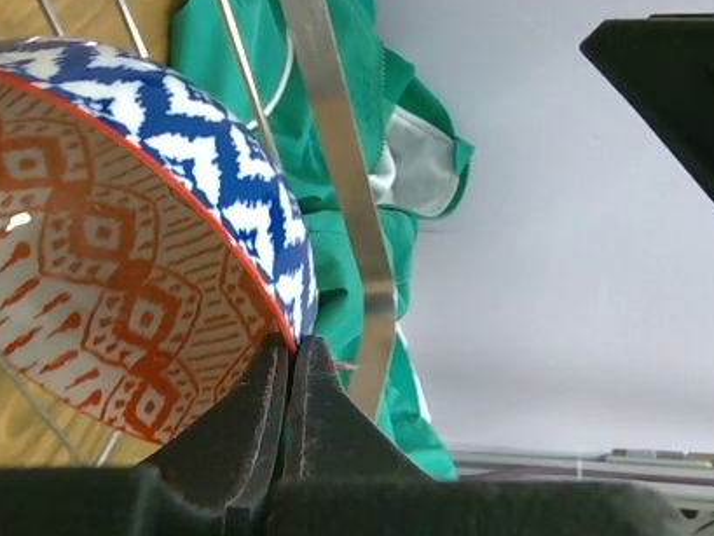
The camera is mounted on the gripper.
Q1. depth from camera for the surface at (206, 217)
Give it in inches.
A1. Roughly 4 in from the viewpoint.

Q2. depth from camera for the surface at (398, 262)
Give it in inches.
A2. Roughly 17 in from the viewpoint.

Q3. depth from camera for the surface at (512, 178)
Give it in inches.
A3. Roughly 22 in from the viewpoint.

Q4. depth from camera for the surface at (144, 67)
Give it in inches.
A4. Roughly 5 in from the viewpoint.

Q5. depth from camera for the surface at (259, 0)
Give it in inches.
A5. Roughly 14 in from the viewpoint.

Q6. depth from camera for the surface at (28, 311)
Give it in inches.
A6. Roughly 7 in from the viewpoint.

